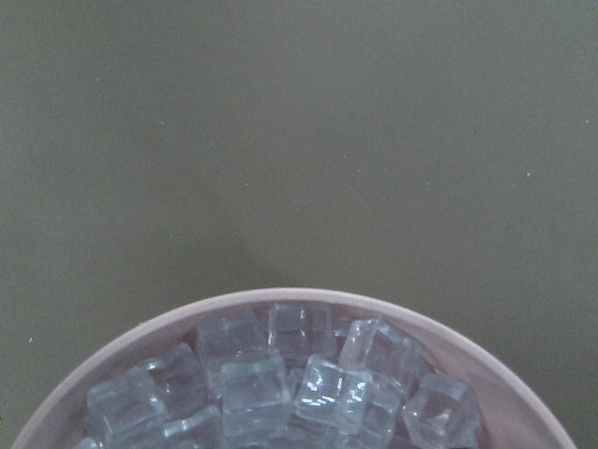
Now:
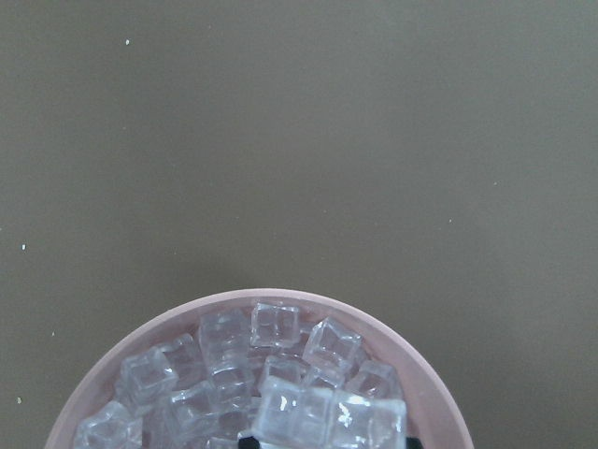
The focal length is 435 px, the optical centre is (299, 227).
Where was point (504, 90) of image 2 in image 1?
out of view
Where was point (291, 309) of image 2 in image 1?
[322, 307]
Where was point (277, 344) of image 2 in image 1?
[304, 356]
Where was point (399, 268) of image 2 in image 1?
[461, 241]
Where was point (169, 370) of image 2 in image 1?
[155, 401]
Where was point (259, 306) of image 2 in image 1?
[277, 305]
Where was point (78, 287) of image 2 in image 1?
[56, 282]
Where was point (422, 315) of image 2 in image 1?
[494, 300]
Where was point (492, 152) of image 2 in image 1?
[584, 78]
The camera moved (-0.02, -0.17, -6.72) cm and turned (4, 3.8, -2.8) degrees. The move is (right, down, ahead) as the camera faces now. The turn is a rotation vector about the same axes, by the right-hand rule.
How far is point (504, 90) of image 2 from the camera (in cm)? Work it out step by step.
In image 1: out of view, so can't triangulate
Depth by eye ≈ 31.0 cm
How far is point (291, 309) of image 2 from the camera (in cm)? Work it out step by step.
In image 1: (322, 307)
Lens distortion: small
Corrected for the turn = (322, 307) rotated by (-4, -3.8, 2.8) degrees = (289, 339)
Shift in y = 339 - 309 = 30 px
Pixels from centre = 339 - 227 = 112 px
Depth = (focal length × move down - pixels from centre × move ahead) / shift = (435 × (-0.17) - 112 × (-6.72)) / 30 = (-73.95 - (-752.64)) / 30 = 678.69 / 30 = 22.6 cm
